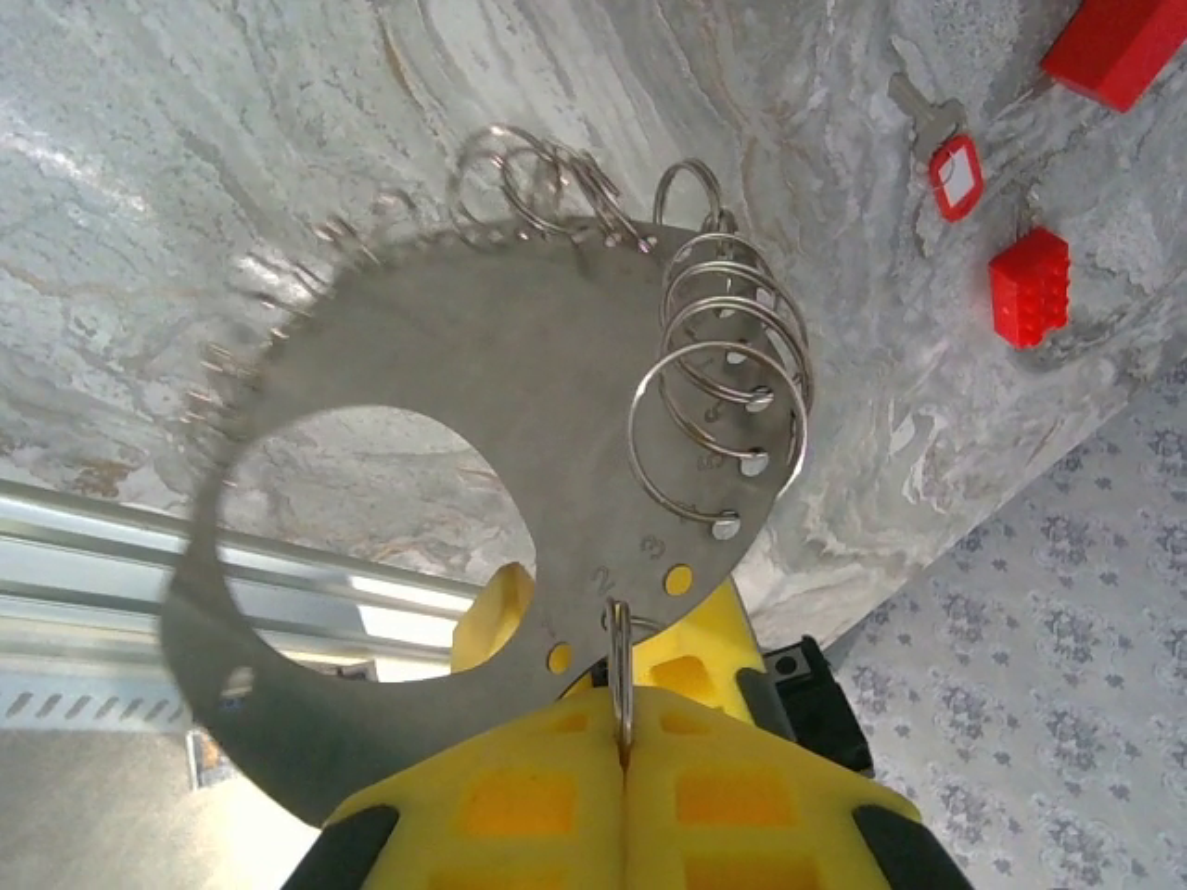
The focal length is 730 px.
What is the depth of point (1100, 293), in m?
0.45
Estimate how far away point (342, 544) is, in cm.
31.8
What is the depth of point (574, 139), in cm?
23.5
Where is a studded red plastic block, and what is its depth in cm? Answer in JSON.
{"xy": [1028, 273], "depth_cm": 36.3}
